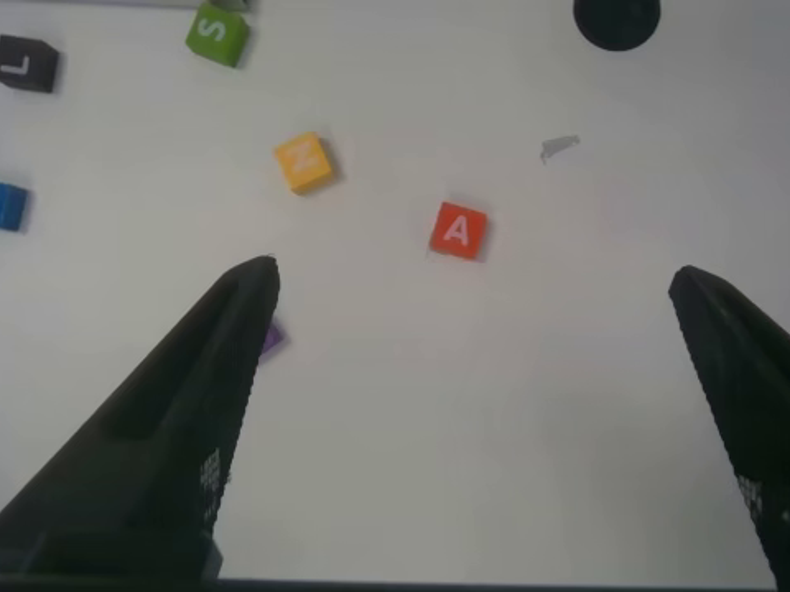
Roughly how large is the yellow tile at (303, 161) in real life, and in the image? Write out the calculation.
Physical size ~ 3.4 cm
Edge pixels: (293, 139), (315, 188)
Size in the image = sqrt((315 - 293)**2 + (188 - 139)**2) = 54 px
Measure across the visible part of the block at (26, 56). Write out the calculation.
Physical size ~ 3.2 cm
Edge pixels: (21, 89), (30, 39)
Size in the image = sqrt((30 - 21)**2 + (89 - 39)**2) = 51 px
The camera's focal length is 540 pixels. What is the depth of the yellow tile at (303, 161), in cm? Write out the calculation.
Depth = focal length * physical size / size in the image = 540 * 3.4 / 54 = 34.0 cm
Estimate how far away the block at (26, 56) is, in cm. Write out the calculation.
Depth = focal length * physical size / size in the image = 540 * 3.2 / 51 = 33.9 cm
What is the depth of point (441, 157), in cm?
35.4
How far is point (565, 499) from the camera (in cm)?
34.3
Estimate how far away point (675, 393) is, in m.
0.347
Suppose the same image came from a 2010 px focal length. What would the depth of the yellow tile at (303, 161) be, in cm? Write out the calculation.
Depth = focal length * physical size / size in the image = 2010 * 3.4 / 54 = 126.6 cm
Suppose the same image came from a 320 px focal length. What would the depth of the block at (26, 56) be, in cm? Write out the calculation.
Depth = focal length * physical size / size in the image = 320 * 3.2 / 51 = 20.1 cm
